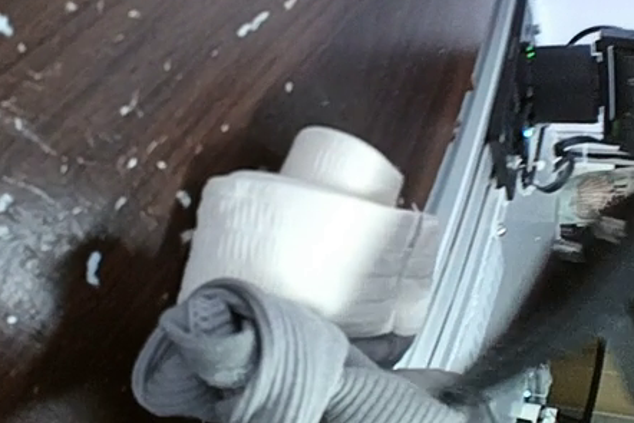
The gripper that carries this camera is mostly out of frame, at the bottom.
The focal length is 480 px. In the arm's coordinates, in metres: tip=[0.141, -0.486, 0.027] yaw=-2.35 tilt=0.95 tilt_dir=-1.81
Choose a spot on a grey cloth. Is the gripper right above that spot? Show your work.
Grey cloth: pixel (238, 357)
Where the gripper would land: (205, 387)
Gap right in the image ≈ -0.021 m, ignoring height (the point only appears right of the landing spot because of the viewpoint)
Gap up in the image ≈ 0.023 m
Image right, in the arm's axes = (cos(yaw), sin(yaw)) = (cos(-2.35), sin(-2.35)) = (-0.703, -0.711)
Image up, in the arm's axes = (-sin(yaw), cos(yaw)) = (0.711, -0.703)
Move = gap right × image right + gap up × image up = -0.021 × (-0.703, -0.711) + 0.023 × (0.711, -0.703) = (0.031, -0.001) m
Goal = tip + move = (0.141, -0.486) + (0.031, -0.001) = (0.172, -0.487) m
Distance to move = √(0.031² + (-0.001)²) = 0.031 m
Lined up (within 0.02 m)? 0.031 ≥ 0.02, so no
